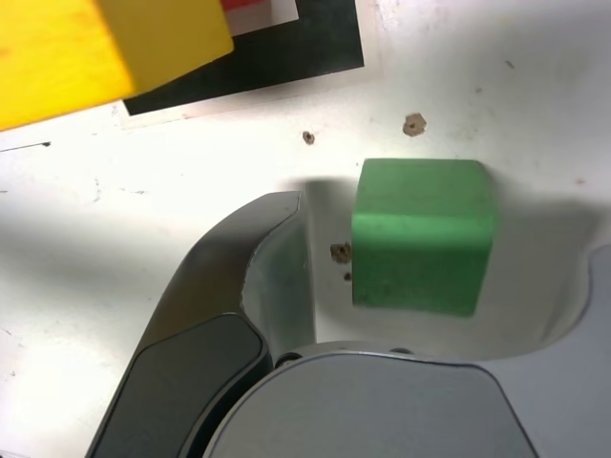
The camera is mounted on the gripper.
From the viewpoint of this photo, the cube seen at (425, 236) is 10.7 cm away.
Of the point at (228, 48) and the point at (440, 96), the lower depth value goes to the point at (228, 48).
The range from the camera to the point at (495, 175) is 13.3 cm.
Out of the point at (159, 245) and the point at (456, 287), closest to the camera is the point at (456, 287).
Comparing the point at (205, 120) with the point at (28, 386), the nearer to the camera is the point at (205, 120).
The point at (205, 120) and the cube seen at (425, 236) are 9.5 cm apart.
